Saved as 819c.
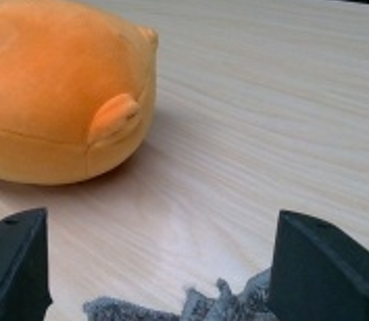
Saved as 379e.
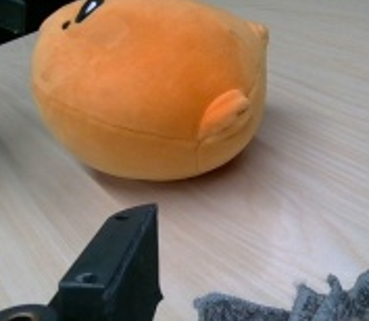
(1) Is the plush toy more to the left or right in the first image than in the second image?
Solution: left
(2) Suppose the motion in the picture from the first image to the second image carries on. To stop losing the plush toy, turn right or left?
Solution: right
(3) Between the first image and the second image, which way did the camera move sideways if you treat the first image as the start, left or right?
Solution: left
